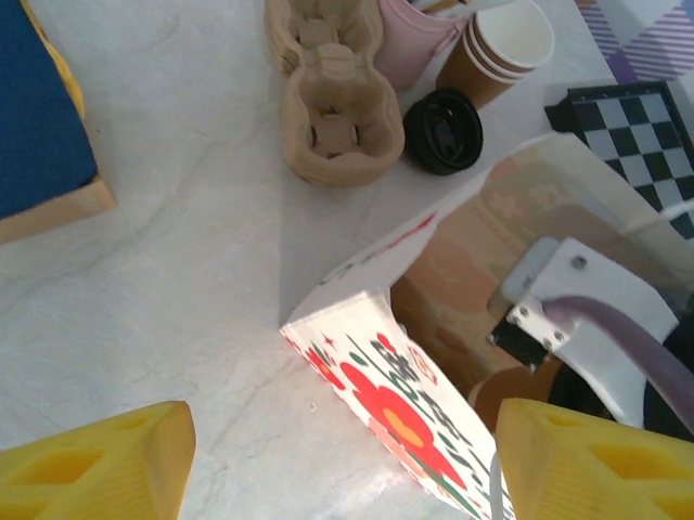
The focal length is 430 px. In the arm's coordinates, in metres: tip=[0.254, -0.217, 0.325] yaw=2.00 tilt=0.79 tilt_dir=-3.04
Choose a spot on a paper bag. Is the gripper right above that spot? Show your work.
Paper bag: pixel (384, 392)
Going straight down, the gripper lands at: (235, 396)
Gap right in the picture: about 0.070 m
Gap up in the picture: about 0.004 m
Picture right, in the arm's axes = (cos(yaw), sin(yaw)) = (cos(2.00), sin(2.00)) = (-0.416, 0.909)
Picture up, in the arm's axes = (-sin(yaw), cos(yaw)) = (-0.909, -0.416)
Move = gap right * picture right + gap up * picture up = 0.070 * (-0.416, 0.909) + 0.004 * (-0.909, -0.416) = (-0.033, 0.062) m
Target = tip + move = (0.254, -0.217) + (-0.033, 0.062) = (0.221, -0.155) m
Distance to move = sqrt((-0.033)^2 + 0.062^2) = 0.070 m
Lined up (within 0.02 m)? 0.070 >= 0.02, so no
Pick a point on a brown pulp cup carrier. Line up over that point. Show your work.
Brown pulp cup carrier: pixel (343, 135)
Going straight down, the gripper lands at: (235, 396)
Gap right in the picture: about 0.084 m
Gap up in the picture: about 0.243 m
Picture right, in the arm's axes = (cos(yaw), sin(yaw)) = (cos(2.00), sin(2.00)) = (-0.416, 0.909)
Picture up, in the arm's axes = (-sin(yaw), cos(yaw)) = (-0.909, -0.416)
Move = gap right * picture right + gap up * picture up = 0.084 * (-0.416, 0.909) + 0.243 * (-0.909, -0.416) = (-0.256, -0.025) m
Target = tip + move = (0.254, -0.217) + (-0.256, -0.025) = (-0.002, -0.242) m
Distance to move = sqrt((-0.256)^2 + (-0.025)^2) = 0.257 m
Lined up to begin with (within 0.02 m)? 0.257 >= 0.02, so no
